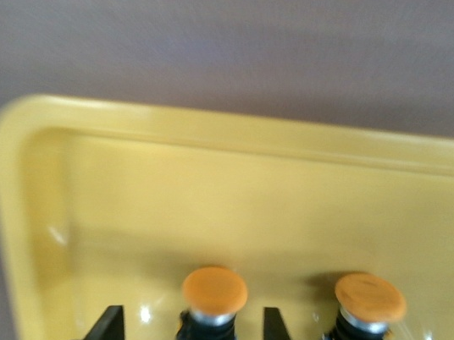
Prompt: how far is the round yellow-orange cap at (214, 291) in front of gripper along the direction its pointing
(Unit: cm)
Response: 3.3 cm

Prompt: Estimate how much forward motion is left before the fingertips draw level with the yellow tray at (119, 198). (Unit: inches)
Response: 1.7 in

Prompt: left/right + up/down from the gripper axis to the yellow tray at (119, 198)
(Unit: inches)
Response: left by 1.9 in, then up by 2.3 in

